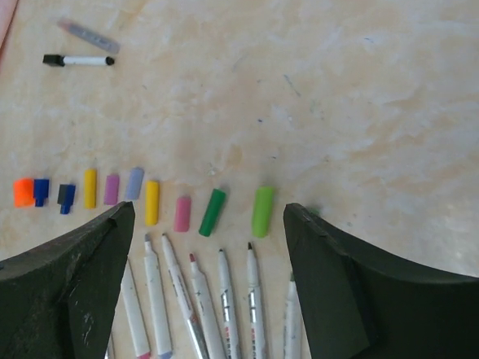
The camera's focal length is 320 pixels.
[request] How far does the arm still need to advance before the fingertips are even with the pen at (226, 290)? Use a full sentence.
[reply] To be level with the pen at (226, 290), the gripper must still advance 0.010 m.
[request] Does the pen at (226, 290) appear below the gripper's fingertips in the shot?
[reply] Yes.
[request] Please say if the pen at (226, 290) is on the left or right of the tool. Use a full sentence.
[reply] To line up with the pen at (226, 290), the gripper must shift right.
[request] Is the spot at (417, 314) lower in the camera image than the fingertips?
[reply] Yes.
